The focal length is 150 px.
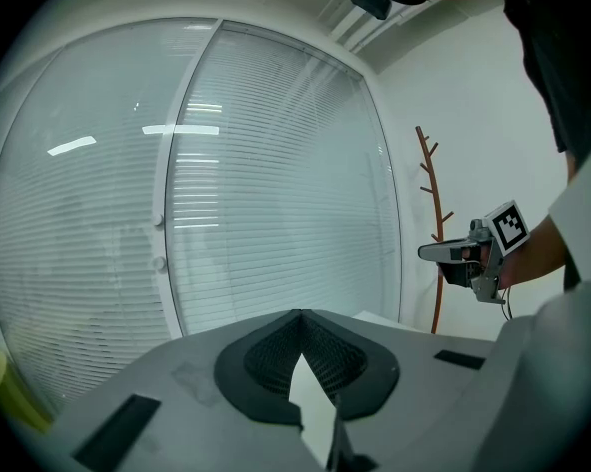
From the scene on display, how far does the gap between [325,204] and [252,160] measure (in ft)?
0.84

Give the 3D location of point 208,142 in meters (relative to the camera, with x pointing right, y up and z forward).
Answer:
(-0.219, 0.236, 0.314)

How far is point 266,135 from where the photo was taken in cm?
38.7

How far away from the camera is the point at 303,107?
449 millimetres

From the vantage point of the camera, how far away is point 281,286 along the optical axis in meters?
0.40

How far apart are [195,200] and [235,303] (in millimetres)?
263

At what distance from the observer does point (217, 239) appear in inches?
12.86

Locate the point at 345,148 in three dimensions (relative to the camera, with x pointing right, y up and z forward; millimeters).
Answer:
(197, 346, 530)

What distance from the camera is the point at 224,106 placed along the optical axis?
327 millimetres

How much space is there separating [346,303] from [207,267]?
46.8cm

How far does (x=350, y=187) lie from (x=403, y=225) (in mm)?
420

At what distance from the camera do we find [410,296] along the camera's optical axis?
2.319 ft

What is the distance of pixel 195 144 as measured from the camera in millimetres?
298

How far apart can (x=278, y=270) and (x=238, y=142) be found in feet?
1.18

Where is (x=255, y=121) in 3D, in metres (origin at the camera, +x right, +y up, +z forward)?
(-0.117, 0.334, 0.371)

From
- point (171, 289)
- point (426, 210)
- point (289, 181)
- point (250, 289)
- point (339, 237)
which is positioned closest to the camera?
point (171, 289)

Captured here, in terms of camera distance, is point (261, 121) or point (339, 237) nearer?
point (261, 121)

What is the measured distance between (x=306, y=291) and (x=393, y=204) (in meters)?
0.62

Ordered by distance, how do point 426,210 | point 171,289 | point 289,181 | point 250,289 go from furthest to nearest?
1. point 426,210
2. point 289,181
3. point 250,289
4. point 171,289

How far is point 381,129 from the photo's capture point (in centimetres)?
69.1

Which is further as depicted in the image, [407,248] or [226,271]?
[407,248]

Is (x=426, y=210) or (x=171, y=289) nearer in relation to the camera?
(x=171, y=289)

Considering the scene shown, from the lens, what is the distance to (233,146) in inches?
13.54
